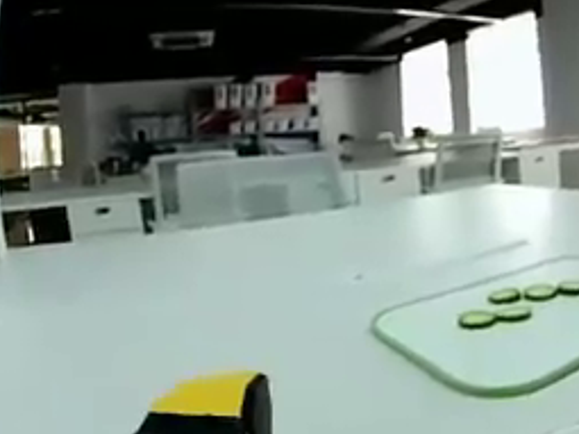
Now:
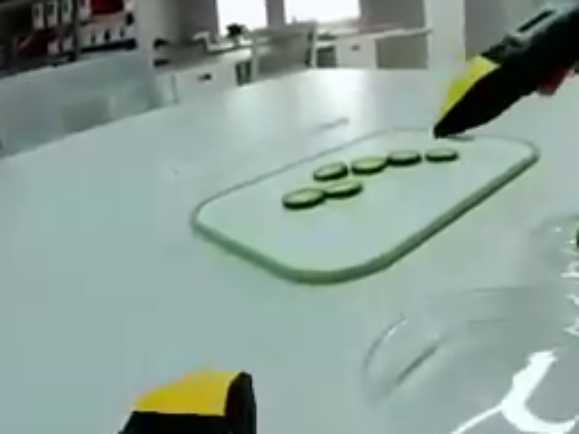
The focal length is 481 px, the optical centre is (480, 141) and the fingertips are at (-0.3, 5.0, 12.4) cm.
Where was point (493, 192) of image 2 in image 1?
out of view
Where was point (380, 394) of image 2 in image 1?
out of view
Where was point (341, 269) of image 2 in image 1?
[505, 386]
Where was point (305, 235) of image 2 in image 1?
[476, 353]
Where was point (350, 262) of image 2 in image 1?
[513, 381]
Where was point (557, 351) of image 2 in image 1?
out of view
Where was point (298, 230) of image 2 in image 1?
[470, 348]
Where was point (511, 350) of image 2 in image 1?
out of view
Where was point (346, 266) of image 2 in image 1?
[509, 384]
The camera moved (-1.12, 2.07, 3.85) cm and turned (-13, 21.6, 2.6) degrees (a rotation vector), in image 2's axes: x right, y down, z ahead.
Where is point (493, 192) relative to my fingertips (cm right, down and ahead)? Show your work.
Same point in image 1: out of view, so can't triangulate
Depth by eye ≈ 37.4 cm
Right of the camera = (x - centre x) × depth / focal length = (493 - 480) × 37.4 / 481 = 1.0 cm
Down from the camera = (y - centre y) × depth / focal length = (192 - 141) × 37.4 / 481 = 4.0 cm
From the fingertips = (right, down, depth) - fingertips = (1.0, 4.0, 37.4) - (-0.3, 5.0, 12.4) = (1.3, -1.0, 25.0) cm
Between the fingers? no
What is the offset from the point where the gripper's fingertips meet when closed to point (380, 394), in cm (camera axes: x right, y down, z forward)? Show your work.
Same point in image 1: out of view, so can't triangulate
Depth by eye ≈ 17.0 cm
Right of the camera ≈ -4.0 cm
Down from the camera ≈ 10.1 cm
From the fingertips = (right, down, depth) - fingertips = (-4.0, 10.1, 17.0) - (-0.3, 5.0, 12.4) = (-3.7, 5.1, 4.6) cm
Between the fingers? no
